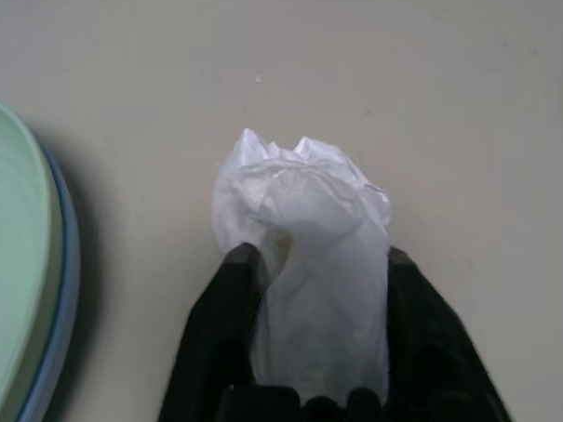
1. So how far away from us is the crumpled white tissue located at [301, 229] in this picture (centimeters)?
Measured from the camera, the crumpled white tissue located at [301, 229] is 9.3 cm away.
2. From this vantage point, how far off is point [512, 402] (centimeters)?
In camera coordinates, point [512, 402] has a depth of 9.9 cm.
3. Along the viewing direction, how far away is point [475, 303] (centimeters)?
The z-distance from the camera to point [475, 303] is 11.2 cm.
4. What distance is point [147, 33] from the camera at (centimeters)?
Point [147, 33] sits 19.1 cm from the camera.
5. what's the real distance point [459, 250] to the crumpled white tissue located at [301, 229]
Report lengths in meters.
The distance separating point [459, 250] and the crumpled white tissue located at [301, 229] is roughly 0.060 m.
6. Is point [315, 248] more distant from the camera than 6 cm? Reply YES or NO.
YES.
